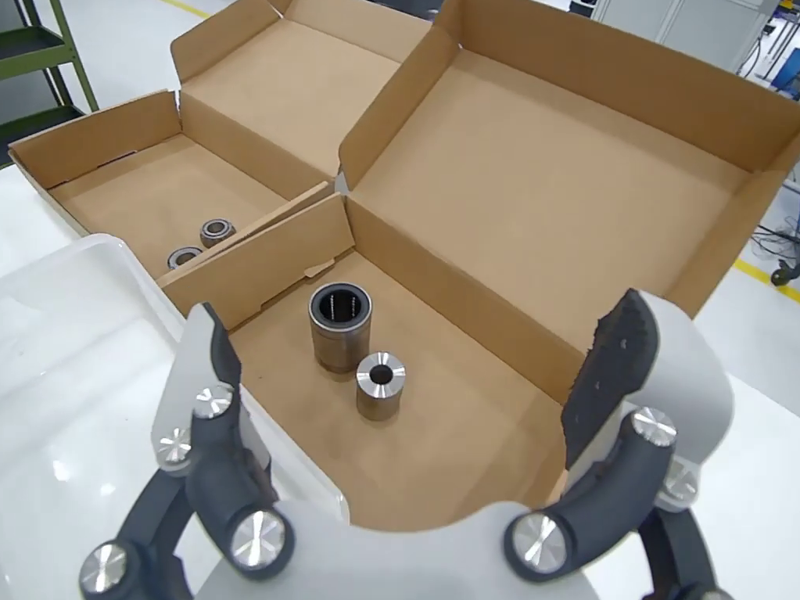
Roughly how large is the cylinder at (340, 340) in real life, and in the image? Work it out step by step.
Actual size ≈ 8.1 cm
Opposite edges: (340, 282), (340, 374)
Size in the image = 374 − 282 = 92 px
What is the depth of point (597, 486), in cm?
6.7
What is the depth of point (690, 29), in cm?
184.0
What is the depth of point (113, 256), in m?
0.281
